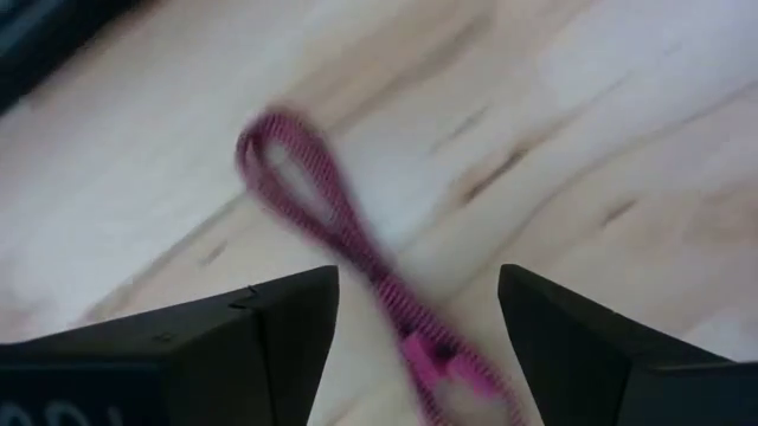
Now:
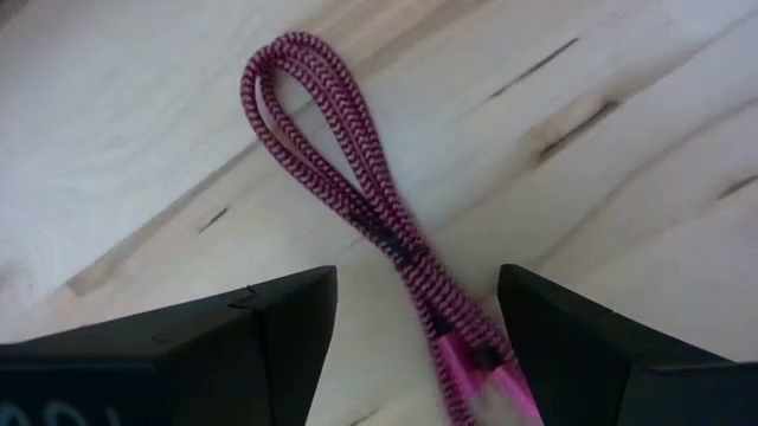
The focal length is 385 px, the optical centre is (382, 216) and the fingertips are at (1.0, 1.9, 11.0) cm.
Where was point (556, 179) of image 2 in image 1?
[481, 213]
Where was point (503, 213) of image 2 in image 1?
[443, 241]
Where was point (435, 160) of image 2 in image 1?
[389, 200]
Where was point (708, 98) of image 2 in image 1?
[589, 148]
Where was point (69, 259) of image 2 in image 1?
[87, 290]
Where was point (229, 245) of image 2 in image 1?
[224, 276]
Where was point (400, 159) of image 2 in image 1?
[362, 200]
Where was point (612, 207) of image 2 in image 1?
[524, 234]
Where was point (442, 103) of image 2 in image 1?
[392, 156]
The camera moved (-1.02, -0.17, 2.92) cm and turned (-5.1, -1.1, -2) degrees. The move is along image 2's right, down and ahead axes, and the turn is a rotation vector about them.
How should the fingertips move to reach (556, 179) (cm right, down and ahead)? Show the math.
Same point in image 1: (481, 213)
Lens distortion: small
Corrected for the turn = (481, 213) rotated by (5.1, 1.1, 2) degrees = (490, 182)
Disparity in x = 490 − 556 = -66 px
Pixels from centre = 490 − 382 = 108 px
Depth = (focal length × move right − pixels from centre × move ahead) / disparity = (385 × (-1.02) − 108 × 2.92) / (-66) = (-392.7 − 315.36) / (-66) = -708.06 / (-66) = 10.7 cm
Right of the camera = (x − centre x) × depth / focal length = (556 − 382) × 10.7 / 385 = 4.8 cm
Down from the camera = (y − centre y) × depth / focal length = (179 − 216) × 10.7 / 385 = -1.0 cm
Offset = (right, down, depth) − fingertips = (4.8, -1.0, 10.7) − (1.0, 1.9, 11.0) = (3.8, -2.9, -0.3) cm
Between the fingers? no
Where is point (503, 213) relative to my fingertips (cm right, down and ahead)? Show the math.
Same point in image 1: (443, 241)
Lens distortion: small
Corrected for the turn = (443, 241) rotated by (5.1, 1.1, 2) degrees = (450, 209)
Disparity in x = 450 − 503 = -53 px
Pixels from centre = 450 − 382 = 68 px
Depth = (focal length × move right − pixels from centre × move ahead) / disparity = (385 × (-1.02) − 68 × 2.92) / (-53) = (-392.7 − 198.56) / (-53) = -591.26 / (-53) = 11.2 cm
Right of the camera = (x − centre x) × depth / focal length = (503 − 382) × 11.2 / 385 = 3.5 cm
Down from the camera = (y − centre y) × depth / focal length = (213 − 216) × 11.2 / 385 = -0.1 cm
Offset = (right, down, depth) − fingertips = (3.5, -0.1, 11.2) − (1.0, 1.9, 11.0) = (2.5, -2.0, 0.2) cm
Between the fingers? maybe
